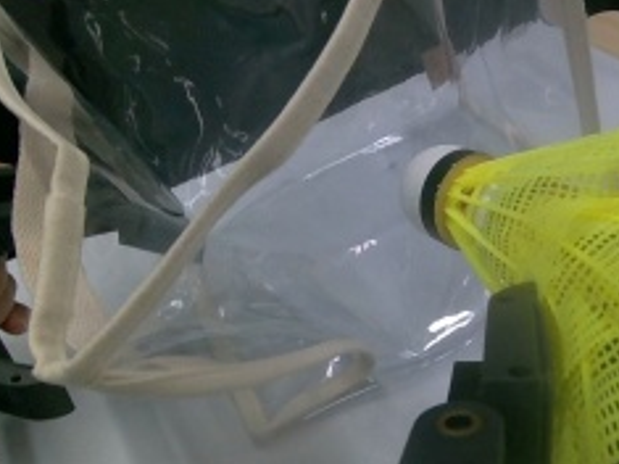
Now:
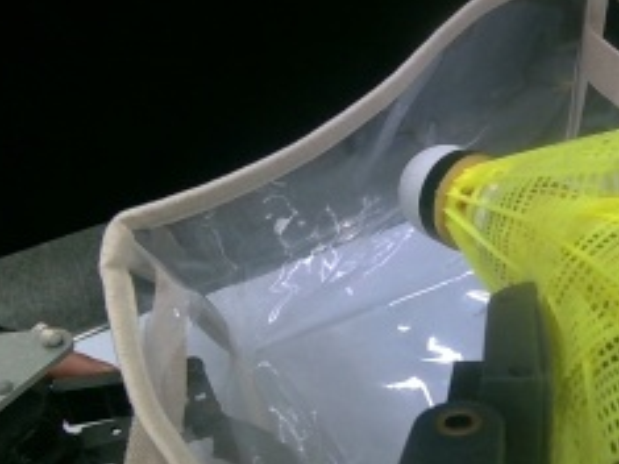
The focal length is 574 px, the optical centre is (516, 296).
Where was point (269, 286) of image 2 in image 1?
[196, 181]
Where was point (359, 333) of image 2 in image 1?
[277, 199]
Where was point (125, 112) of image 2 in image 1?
hidden
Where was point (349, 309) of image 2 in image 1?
[267, 184]
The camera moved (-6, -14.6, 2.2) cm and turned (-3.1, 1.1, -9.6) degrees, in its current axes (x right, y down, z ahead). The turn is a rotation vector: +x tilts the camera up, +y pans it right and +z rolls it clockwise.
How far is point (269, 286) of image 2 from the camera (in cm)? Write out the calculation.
Same point in image 1: (196, 181)
Lens distortion: small
Corrected for the turn = (196, 181) rotated by (3.1, -1.1, 9.6) degrees = (204, 93)
Parallax in y = 93 - 286 = -193 px
Pixels from centre = 93 - 296 = -203 px
Depth = (focal length * move down - pixels from centre * move ahead) / parallax = (574 * (-14.6) - (-203) * 2.2) / (-193) = (-8380.4 - (-446.6)) / (-193) = -7933.8 / (-193) = 41.1 cm
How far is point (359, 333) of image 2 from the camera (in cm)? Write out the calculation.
Same point in image 1: (277, 199)
Lens distortion: small
Corrected for the turn = (277, 199) rotated by (3.1, -1.1, 9.6) degrees = (284, 126)
Parallax in y = 126 - 333 = -207 px
Pixels from centre = 126 - 296 = -170 px
Depth = (focal length * move down - pixels from centre * move ahead) / parallax = (574 * (-14.6) - (-170) * 2.2) / (-207) = (-8380.4 - (-374)) / (-207) = -8006.4 / (-207) = 38.7 cm
